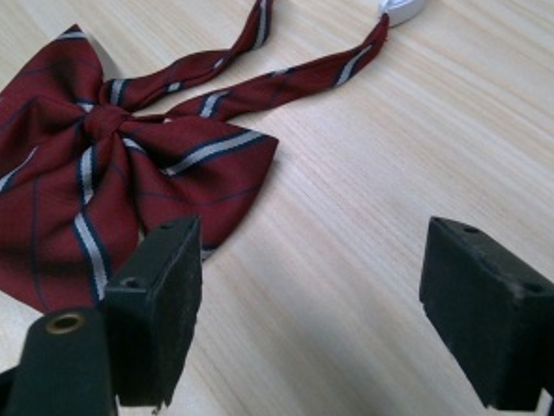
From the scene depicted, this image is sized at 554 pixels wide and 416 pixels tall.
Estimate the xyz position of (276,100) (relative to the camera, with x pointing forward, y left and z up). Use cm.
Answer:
(16.8, 0.0, 4.4)

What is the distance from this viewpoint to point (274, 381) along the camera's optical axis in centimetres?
12.4

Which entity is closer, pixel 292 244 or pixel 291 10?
pixel 292 244

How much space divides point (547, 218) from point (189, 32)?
169 millimetres

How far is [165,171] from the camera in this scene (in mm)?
156

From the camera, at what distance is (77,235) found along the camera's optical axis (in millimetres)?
138

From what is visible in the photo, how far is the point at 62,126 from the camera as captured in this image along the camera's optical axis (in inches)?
6.32

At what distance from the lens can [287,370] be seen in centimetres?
12.5

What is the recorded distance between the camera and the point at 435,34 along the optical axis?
180 millimetres

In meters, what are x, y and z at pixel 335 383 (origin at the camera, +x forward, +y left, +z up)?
(0.122, -0.018, -0.053)

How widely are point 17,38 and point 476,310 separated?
0.771 ft

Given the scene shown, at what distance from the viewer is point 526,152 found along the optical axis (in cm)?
15.0

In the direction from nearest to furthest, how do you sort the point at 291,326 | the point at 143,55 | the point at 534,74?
the point at 291,326 → the point at 534,74 → the point at 143,55

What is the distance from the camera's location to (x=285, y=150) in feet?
0.525

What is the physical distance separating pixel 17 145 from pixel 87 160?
3.4 cm

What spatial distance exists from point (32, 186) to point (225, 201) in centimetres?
7.1

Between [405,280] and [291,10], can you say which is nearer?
[405,280]
